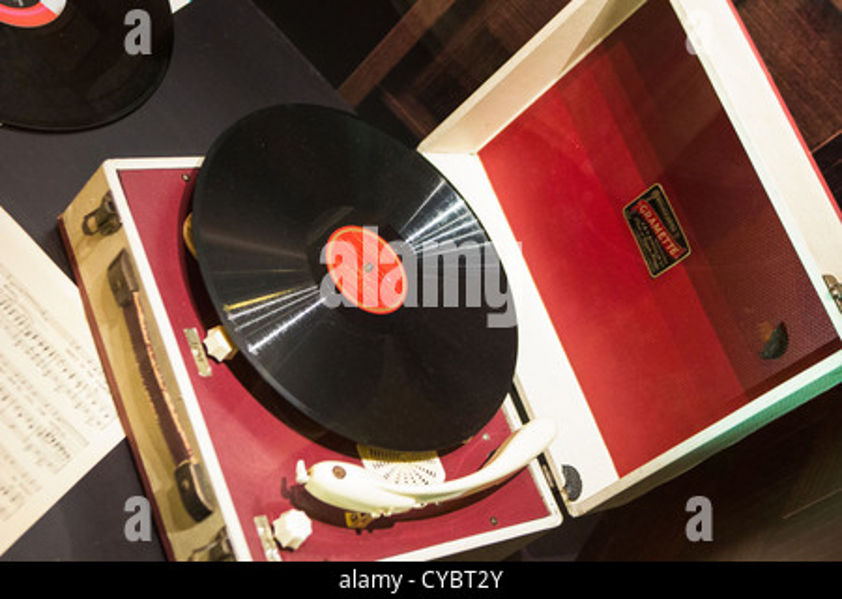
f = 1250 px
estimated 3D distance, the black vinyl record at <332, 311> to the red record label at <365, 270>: 2.4 inches
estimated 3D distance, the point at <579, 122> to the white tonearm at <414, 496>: 16.1 inches
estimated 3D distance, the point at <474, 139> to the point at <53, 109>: 15.7 inches
